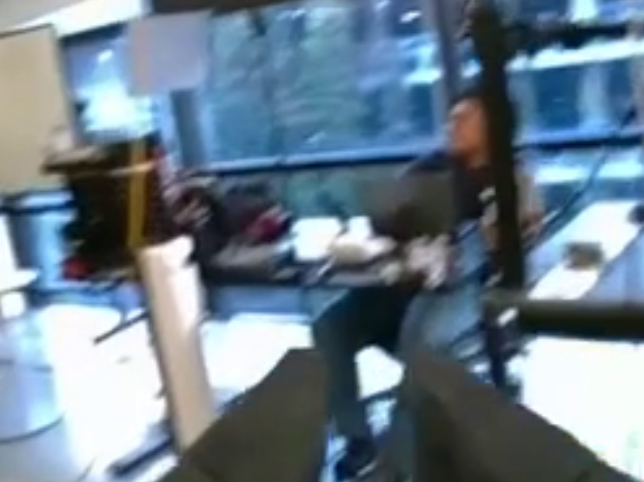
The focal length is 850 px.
(1) Say the depth of the surface at (548, 337).
Solution: Maybe 1.2 meters.
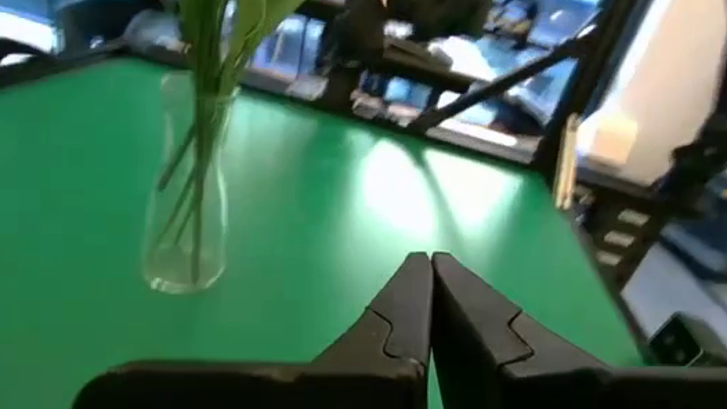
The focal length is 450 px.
(2) Say the depth of the surface at (525, 295).
Solution: Maybe 0.4 meters.
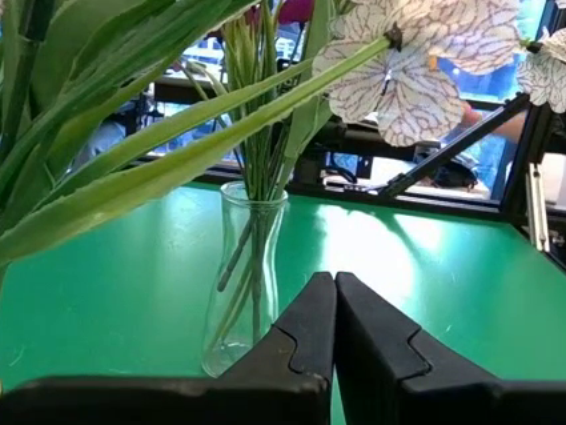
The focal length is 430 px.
(3) Say the depth of the surface at (490, 192).
Solution: Maybe 0.8 meters.
